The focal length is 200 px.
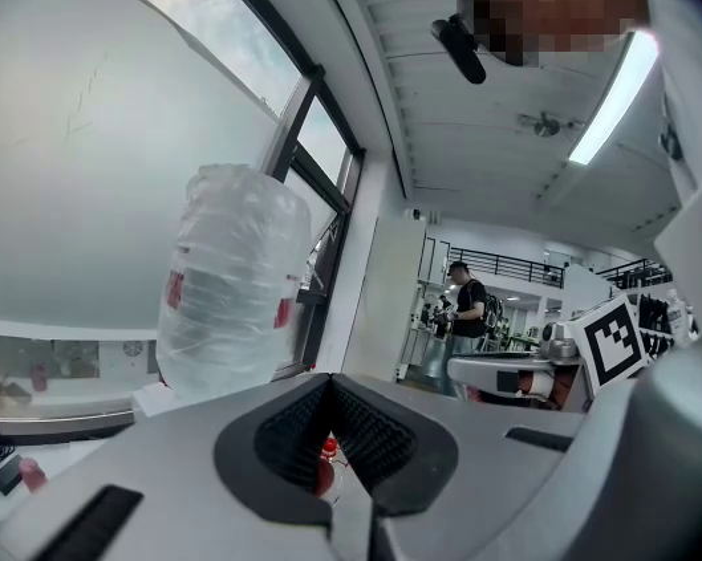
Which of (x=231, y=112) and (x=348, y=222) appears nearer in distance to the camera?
(x=231, y=112)

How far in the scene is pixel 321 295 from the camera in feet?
5.388

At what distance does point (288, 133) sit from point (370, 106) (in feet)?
2.949

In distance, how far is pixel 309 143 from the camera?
1269 mm

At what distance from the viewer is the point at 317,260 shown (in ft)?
5.784

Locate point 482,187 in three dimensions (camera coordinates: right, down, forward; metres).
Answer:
(1.800, -1.240, 2.327)

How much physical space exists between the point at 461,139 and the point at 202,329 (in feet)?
8.182

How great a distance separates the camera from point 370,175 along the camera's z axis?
1763 mm

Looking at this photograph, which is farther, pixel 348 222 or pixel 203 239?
pixel 348 222

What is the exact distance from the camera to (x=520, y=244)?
19.757ft

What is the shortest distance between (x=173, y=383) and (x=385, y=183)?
1.985 m

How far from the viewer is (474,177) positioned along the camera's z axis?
2.179m

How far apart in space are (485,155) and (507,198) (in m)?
0.933

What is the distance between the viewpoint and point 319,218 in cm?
156.9

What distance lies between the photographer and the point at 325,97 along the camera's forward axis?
1194 mm

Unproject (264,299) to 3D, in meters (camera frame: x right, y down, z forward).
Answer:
(-0.134, 0.030, 0.295)

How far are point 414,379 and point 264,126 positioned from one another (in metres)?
2.865

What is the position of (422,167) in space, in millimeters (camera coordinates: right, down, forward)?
(941, -1444, 2314)

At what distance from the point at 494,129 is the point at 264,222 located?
228.3cm

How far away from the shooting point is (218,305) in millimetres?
252

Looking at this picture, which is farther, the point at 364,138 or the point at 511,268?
the point at 511,268

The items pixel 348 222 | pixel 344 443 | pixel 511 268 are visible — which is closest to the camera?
pixel 344 443

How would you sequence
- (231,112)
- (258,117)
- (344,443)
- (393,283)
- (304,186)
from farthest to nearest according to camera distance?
(393,283) → (304,186) → (258,117) → (231,112) → (344,443)
